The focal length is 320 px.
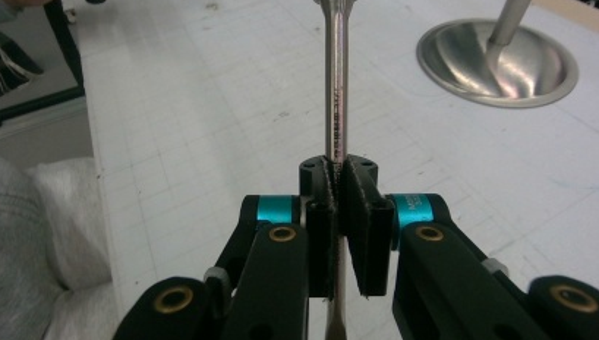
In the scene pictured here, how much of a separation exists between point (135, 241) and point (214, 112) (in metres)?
0.134

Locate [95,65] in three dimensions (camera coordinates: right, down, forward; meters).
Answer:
(-0.233, -0.120, 0.364)

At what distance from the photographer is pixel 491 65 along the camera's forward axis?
29.5 centimetres

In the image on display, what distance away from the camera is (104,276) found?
34.7cm

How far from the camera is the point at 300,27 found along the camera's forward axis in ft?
1.255

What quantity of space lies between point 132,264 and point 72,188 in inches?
8.03

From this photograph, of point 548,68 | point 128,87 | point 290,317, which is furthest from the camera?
point 128,87

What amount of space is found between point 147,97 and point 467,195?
30.5 cm

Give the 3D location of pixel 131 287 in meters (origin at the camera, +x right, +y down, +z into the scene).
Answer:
(-0.108, 0.076, 0.203)

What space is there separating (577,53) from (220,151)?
0.358 metres

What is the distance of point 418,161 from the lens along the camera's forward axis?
24.6cm

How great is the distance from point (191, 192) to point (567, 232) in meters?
0.261

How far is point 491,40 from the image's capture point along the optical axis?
0.313m

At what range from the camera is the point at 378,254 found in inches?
3.08

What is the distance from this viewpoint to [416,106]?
283 mm

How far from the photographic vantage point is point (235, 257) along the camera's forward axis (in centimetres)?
7.4

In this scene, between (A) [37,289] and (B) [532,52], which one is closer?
(A) [37,289]

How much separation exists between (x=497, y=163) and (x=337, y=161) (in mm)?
195

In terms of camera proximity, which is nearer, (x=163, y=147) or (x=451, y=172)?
(x=451, y=172)

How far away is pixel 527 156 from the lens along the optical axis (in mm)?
240

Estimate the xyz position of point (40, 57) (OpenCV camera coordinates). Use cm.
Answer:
(-135.0, -58.4, 165.8)

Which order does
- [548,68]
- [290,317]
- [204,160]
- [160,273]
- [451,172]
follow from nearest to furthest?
[290,317]
[160,273]
[451,172]
[204,160]
[548,68]

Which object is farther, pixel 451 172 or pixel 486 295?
pixel 451 172
